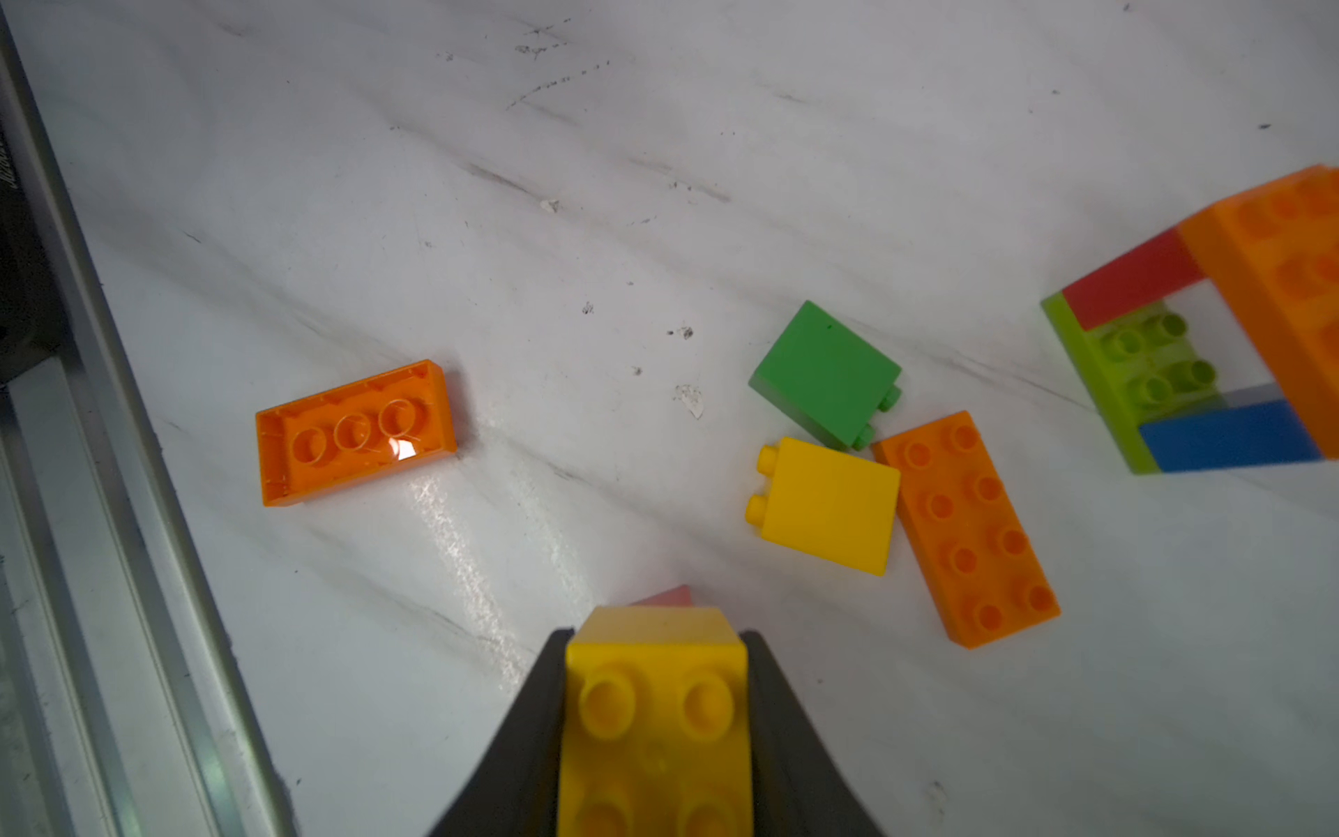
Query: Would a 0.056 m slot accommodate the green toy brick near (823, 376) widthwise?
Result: Yes
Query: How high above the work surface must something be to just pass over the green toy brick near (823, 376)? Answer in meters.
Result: Its top is 0.016 m up.
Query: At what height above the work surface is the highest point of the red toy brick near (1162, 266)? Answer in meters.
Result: It reaches 0.045 m.
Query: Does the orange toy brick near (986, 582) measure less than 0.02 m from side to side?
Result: No
